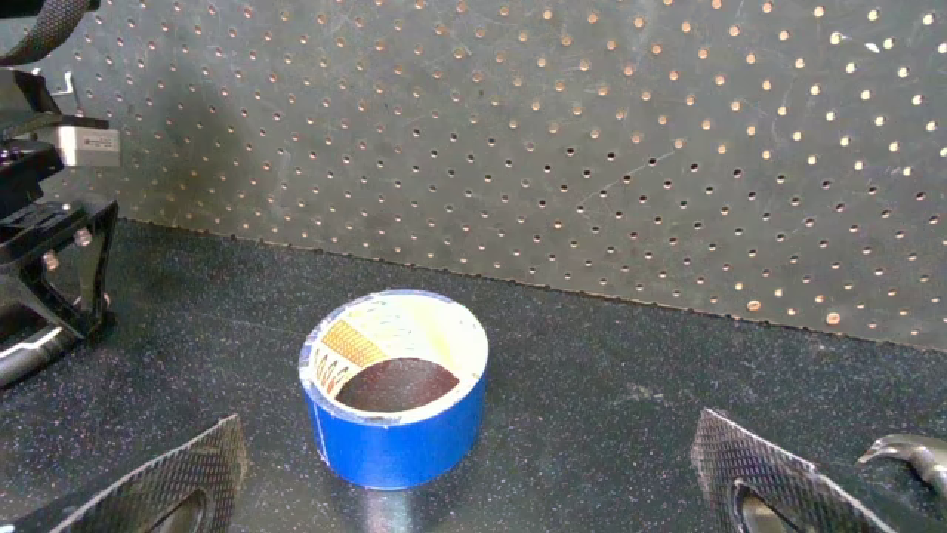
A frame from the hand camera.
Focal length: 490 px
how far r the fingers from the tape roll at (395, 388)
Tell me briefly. About 18.2cm straight-line.
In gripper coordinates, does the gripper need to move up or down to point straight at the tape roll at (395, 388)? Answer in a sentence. Move down.
